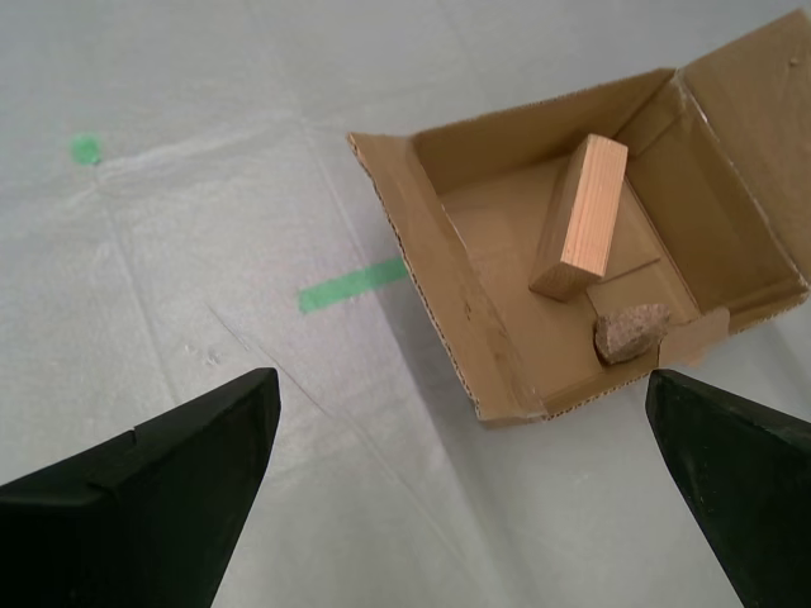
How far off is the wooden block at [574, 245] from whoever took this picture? 37.5 centimeters
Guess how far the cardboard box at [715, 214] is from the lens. 40.4 centimeters
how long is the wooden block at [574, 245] 13.9 centimeters
